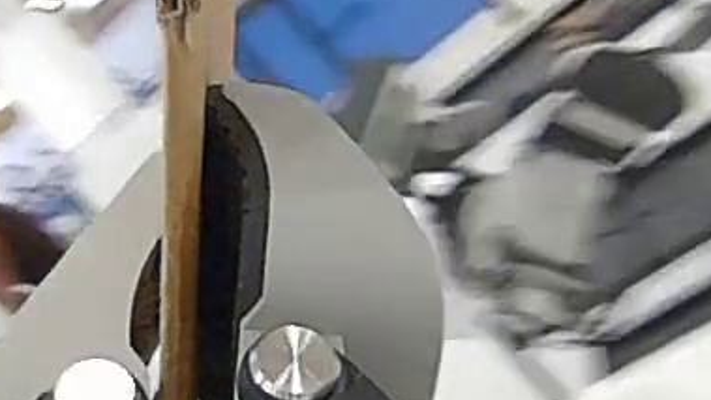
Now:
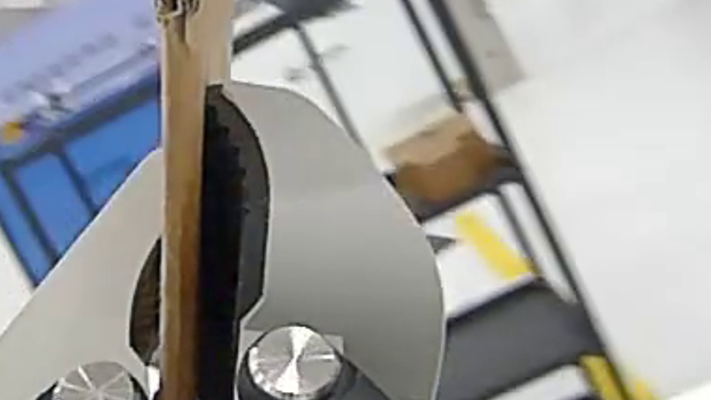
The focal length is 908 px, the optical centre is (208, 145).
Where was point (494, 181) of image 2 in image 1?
out of view
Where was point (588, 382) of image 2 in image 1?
out of view
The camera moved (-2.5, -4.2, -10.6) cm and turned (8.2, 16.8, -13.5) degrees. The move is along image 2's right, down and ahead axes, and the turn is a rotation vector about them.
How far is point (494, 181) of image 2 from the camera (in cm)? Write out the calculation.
Match in image 1: out of view, so can't triangulate
Depth by eye ≈ 143.2 cm
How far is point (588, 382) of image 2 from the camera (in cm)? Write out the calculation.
Match in image 1: out of view, so can't triangulate
Depth by eye ≈ 165.6 cm
